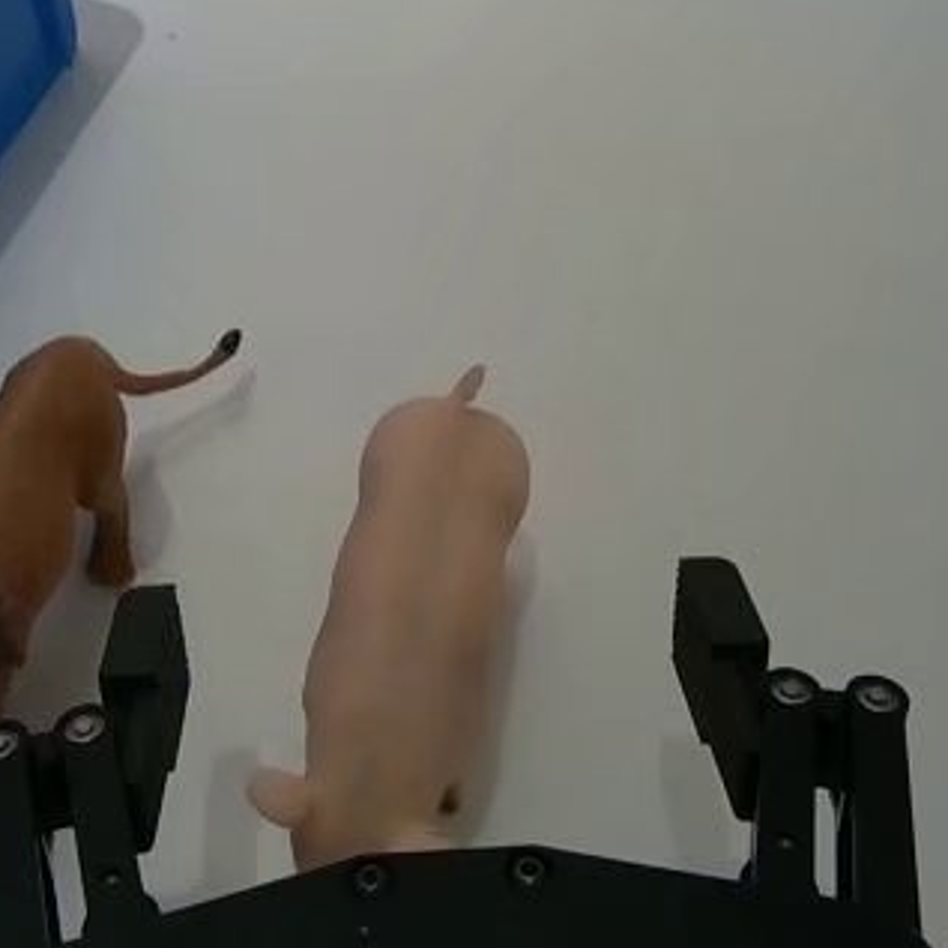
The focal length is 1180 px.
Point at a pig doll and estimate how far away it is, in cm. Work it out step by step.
Pixel: (417, 602)
Endpoints: (329, 597), (491, 652)
Apparent size = √((491 - 329)² + (652 - 597)²) = 171 px
Physical size ≈ 2.7 cm
Distance from the camera = focal length · physical size / apparent size = 1180 · 2.7 / 171 = 18.6 cm
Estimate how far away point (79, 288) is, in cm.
27.7
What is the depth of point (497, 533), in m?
0.199
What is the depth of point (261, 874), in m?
0.198
